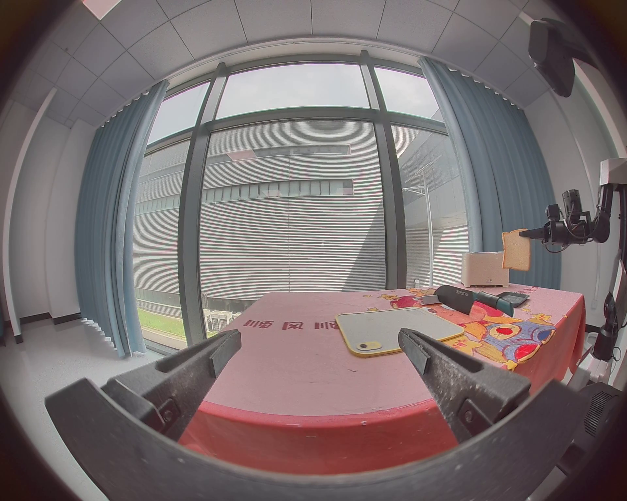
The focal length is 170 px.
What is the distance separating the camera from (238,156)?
1.11 m

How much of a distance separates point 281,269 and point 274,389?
0.92 m

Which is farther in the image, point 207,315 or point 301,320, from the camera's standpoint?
point 207,315

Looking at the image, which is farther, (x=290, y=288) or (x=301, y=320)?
(x=290, y=288)

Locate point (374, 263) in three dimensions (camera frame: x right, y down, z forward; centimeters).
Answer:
(39.5, 8.2, 107.9)

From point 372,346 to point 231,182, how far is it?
1267 millimetres

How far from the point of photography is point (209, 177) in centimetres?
110.6

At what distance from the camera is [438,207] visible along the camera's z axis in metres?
1.06

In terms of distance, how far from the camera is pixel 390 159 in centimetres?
96.9

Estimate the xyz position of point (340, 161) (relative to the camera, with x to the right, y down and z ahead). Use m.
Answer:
(0.186, -0.620, 1.093)

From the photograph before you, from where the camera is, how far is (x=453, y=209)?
3.436 ft

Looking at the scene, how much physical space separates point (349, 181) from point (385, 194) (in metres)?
0.25

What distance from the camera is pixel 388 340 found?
28.6 cm

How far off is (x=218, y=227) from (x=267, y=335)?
3.308 ft

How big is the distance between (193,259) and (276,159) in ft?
2.94

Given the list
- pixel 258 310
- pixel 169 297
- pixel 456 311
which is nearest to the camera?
pixel 456 311

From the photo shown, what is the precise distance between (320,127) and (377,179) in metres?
0.57

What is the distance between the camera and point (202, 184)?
3.604ft

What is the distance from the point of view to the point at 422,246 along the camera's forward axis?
41.58 inches

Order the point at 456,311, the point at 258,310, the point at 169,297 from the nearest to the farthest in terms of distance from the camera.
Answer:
the point at 456,311, the point at 258,310, the point at 169,297

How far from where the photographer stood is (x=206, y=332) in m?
1.06

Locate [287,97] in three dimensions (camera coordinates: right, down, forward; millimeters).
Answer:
(-226, -1325, 1153)
